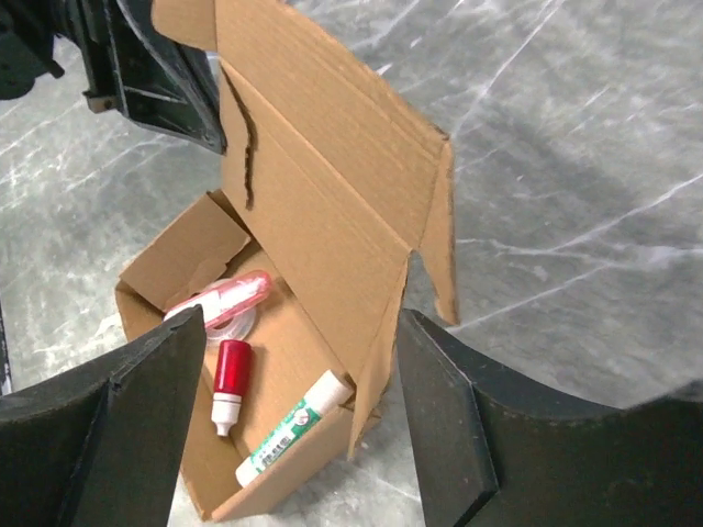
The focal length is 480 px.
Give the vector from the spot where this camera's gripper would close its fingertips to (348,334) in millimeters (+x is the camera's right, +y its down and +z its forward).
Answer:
(14, 15, 78)

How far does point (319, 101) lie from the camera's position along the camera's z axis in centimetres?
19.0

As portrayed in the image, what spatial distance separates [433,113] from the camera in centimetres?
33.8

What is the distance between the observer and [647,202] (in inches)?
10.27

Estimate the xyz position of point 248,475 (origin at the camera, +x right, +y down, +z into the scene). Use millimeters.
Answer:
(-58, 119, 264)

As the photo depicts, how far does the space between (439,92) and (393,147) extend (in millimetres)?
209

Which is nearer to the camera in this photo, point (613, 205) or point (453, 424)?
point (453, 424)

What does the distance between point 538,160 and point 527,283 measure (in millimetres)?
79

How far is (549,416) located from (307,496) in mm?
241

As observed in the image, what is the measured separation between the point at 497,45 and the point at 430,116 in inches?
2.68

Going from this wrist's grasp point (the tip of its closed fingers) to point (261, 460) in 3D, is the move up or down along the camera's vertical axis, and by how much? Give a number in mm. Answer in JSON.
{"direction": "down", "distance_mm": 92}

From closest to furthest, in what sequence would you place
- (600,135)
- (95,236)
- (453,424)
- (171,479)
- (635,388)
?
(453,424), (171,479), (635,388), (600,135), (95,236)

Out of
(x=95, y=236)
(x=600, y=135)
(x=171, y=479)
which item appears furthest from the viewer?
(x=95, y=236)

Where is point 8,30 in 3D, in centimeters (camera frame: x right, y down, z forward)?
(-23.5, -15.9, 30.6)

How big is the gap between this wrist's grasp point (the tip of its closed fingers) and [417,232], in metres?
0.048

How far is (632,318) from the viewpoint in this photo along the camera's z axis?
243mm

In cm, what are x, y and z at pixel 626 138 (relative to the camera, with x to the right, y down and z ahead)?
(15.5, -7.0, 27.8)

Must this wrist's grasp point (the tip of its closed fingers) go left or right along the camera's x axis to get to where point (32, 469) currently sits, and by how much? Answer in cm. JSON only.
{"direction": "left", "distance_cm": 2.5}

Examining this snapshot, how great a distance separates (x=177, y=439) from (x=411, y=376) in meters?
0.062

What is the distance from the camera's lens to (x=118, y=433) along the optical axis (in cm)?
8.3

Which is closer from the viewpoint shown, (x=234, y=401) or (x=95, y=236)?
(x=234, y=401)

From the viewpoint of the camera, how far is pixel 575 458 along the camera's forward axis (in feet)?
0.163

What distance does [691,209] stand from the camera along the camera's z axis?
0.252 m

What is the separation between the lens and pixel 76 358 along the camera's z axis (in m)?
0.389

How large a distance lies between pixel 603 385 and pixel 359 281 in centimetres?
13.3

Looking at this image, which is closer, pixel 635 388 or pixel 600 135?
pixel 635 388

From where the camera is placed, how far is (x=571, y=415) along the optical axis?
0.217ft
